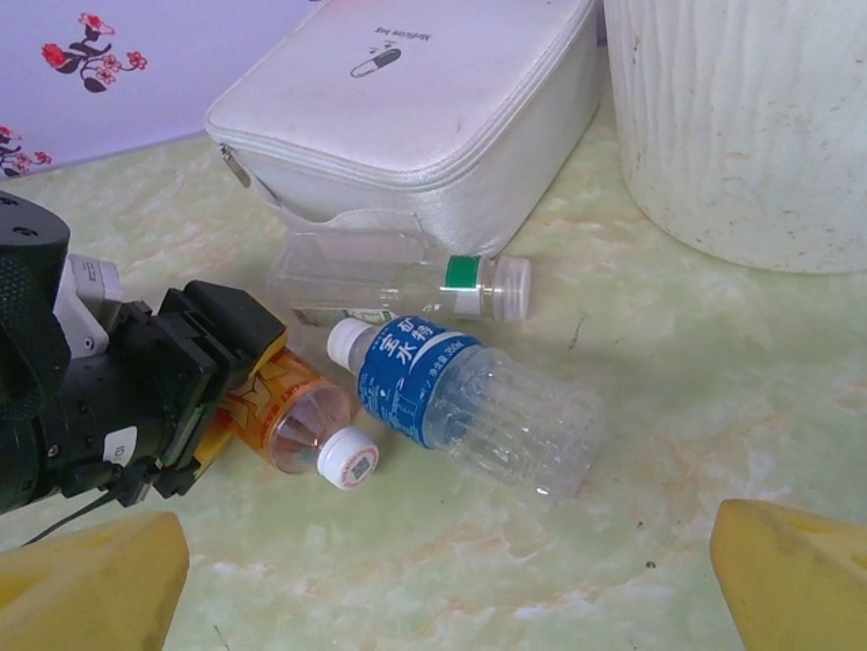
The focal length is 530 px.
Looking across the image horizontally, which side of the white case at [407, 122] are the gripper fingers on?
right
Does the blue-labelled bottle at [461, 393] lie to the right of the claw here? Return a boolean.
true
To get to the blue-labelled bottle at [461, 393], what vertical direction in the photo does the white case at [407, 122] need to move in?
down
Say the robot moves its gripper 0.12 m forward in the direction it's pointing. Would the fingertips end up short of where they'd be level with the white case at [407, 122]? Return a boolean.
true
